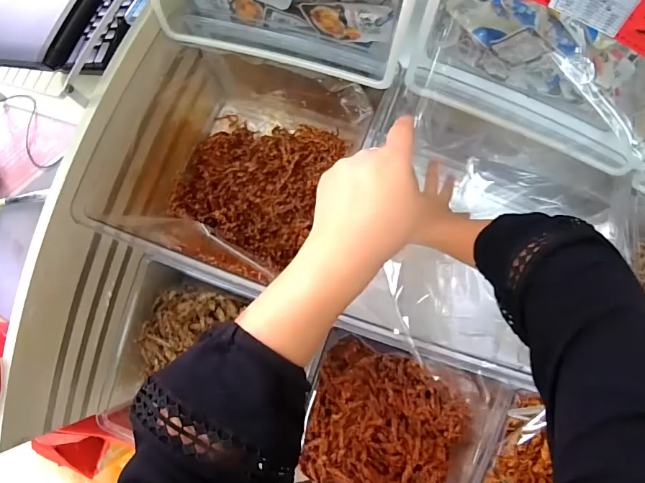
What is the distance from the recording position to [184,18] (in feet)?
1.672

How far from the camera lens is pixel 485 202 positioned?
61.6 cm

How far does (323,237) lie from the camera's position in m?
0.278

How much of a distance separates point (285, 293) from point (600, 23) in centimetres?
33.1

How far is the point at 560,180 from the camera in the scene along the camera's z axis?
0.529 meters

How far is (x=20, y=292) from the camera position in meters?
0.398

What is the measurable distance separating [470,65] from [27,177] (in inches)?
23.61

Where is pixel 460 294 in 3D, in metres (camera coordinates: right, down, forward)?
(0.175, 0.067, 0.543)

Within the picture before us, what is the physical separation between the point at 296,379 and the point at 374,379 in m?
0.437

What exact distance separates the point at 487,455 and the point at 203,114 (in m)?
0.700

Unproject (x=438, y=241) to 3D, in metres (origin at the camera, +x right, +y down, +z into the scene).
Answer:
(0.132, 0.000, 0.498)

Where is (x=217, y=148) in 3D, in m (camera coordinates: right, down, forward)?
(-0.166, -0.146, 0.676)

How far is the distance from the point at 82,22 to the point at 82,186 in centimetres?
18.0

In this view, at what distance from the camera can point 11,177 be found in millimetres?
521

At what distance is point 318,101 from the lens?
2.011ft

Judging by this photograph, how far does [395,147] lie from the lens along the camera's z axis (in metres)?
0.297

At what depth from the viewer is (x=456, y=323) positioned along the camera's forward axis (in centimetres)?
52.8
